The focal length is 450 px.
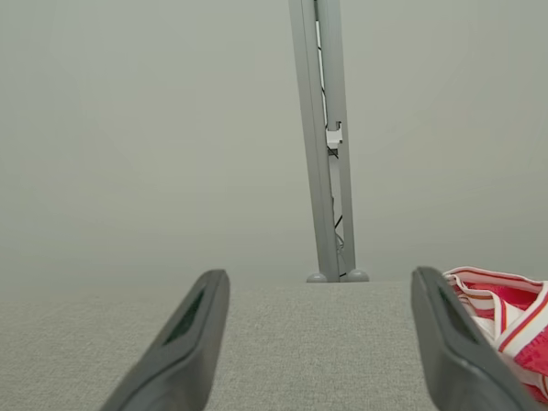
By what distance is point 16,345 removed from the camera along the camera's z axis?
424 mm

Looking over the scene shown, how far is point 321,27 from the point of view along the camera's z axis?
668 millimetres

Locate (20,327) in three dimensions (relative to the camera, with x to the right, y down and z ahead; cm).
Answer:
(-25.2, 12.3, 46.2)

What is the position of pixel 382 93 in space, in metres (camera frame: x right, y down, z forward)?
(0.162, -0.167, 0.675)

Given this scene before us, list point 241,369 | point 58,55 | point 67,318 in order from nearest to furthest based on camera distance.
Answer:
point 241,369, point 67,318, point 58,55

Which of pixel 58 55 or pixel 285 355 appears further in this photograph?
pixel 58 55

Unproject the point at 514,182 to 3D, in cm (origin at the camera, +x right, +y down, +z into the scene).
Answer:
(36.9, -3.7, 66.5)

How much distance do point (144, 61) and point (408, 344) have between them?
0.59 m

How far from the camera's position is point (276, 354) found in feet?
1.14

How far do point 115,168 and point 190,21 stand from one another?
26.9 centimetres

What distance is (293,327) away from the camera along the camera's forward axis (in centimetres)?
38.4

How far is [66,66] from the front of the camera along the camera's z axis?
0.75m

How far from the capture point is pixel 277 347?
1.170ft

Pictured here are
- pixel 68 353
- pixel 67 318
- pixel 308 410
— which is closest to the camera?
pixel 308 410

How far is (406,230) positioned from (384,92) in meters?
0.23

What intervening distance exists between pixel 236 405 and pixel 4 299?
398mm

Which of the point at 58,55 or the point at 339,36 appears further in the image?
the point at 58,55

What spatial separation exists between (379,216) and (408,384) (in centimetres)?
46.0

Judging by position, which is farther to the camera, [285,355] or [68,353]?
[68,353]

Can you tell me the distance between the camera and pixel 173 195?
0.78m

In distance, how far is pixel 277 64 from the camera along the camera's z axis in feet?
2.27

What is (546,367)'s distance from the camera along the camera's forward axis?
23.9 cm

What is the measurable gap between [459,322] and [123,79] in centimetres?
73.8
